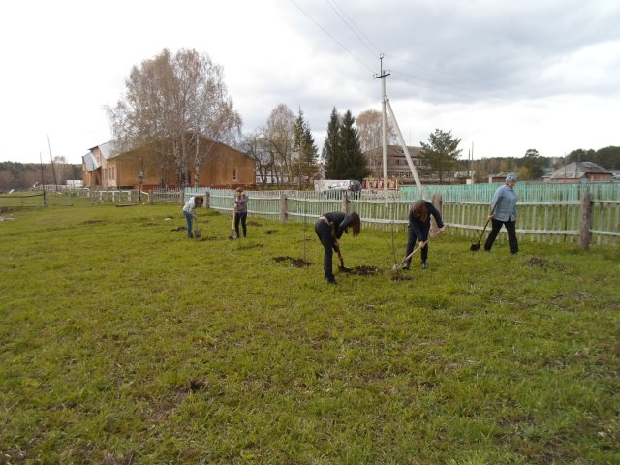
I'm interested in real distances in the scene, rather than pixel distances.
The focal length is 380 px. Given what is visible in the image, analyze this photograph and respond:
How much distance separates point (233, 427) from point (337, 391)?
0.90 meters

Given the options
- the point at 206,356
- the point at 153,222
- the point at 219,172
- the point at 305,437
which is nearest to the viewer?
the point at 305,437

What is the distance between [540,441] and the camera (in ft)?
8.36

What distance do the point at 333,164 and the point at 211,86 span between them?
1983cm

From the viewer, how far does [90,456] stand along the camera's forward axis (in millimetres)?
2568

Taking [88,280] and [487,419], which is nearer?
[487,419]

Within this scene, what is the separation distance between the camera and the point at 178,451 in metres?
2.59

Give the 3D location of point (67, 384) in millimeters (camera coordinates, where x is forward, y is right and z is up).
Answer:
(3398, -2178, -1361)

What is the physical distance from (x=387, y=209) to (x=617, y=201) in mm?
5592

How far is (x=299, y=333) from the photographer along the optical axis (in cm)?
437

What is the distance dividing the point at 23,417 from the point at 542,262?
7634 millimetres

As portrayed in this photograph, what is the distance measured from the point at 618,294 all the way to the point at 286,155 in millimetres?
50775

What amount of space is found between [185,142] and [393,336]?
32807mm

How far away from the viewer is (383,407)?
9.79 feet

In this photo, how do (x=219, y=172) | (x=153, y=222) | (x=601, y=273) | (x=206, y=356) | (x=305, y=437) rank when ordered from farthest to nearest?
(x=219, y=172) → (x=153, y=222) → (x=601, y=273) → (x=206, y=356) → (x=305, y=437)

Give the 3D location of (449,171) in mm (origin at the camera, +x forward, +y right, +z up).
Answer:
(55844, 20646, 8930)

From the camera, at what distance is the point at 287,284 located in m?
6.30

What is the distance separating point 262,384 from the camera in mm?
3367

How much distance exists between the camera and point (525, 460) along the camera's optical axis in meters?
2.39

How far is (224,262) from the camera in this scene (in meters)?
8.16

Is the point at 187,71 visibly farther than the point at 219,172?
No

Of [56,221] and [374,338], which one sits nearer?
[374,338]

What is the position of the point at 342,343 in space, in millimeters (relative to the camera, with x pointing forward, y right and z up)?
(4102, 352, -1202)
